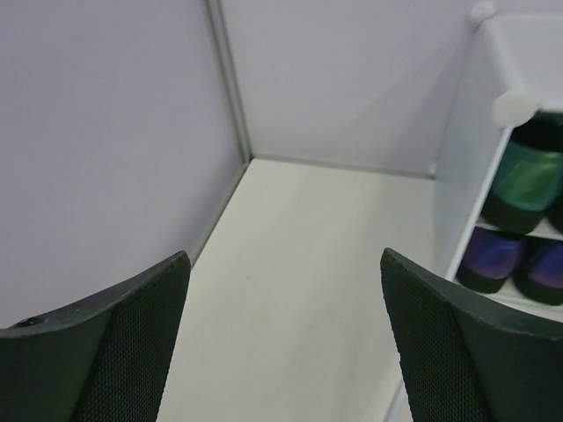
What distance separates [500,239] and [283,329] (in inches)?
13.18

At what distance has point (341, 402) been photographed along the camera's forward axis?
1.497ft

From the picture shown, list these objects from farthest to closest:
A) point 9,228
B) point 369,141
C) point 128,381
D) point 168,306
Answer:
1. point 369,141
2. point 9,228
3. point 168,306
4. point 128,381

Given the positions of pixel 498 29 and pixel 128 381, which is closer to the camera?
pixel 128 381

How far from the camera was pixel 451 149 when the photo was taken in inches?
23.07

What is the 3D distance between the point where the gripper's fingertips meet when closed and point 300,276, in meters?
0.454

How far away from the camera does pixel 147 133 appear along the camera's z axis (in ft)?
1.707

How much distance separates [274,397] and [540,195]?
416 mm

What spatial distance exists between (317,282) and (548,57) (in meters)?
0.433

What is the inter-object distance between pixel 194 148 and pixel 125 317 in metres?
0.596

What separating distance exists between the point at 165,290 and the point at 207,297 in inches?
19.23

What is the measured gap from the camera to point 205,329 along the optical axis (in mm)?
545

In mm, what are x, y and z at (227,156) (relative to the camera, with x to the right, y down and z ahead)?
(-134, -129, 786)

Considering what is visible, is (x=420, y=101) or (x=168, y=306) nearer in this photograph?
(x=168, y=306)

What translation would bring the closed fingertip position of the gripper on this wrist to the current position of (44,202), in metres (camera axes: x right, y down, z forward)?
(-0.268, -0.030, 0.231)

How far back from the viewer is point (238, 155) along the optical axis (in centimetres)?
83.6

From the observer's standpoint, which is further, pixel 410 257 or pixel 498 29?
pixel 410 257

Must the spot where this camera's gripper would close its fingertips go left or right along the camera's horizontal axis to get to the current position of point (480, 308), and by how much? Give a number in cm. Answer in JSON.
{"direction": "right", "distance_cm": 4.9}

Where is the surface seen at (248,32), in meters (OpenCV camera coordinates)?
(-0.070, -0.337, 0.638)

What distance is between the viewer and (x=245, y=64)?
68.7 centimetres

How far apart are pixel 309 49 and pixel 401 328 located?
614 millimetres

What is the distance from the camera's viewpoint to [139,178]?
0.521m

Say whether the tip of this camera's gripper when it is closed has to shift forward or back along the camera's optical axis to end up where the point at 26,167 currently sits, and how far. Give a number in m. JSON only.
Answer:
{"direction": "forward", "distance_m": 0.205}

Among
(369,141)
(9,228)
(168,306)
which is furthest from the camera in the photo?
(369,141)

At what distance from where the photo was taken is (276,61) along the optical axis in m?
0.665

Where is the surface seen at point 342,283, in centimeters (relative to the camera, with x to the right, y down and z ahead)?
(9.4, 11.8, 57.5)

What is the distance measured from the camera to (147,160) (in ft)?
1.746
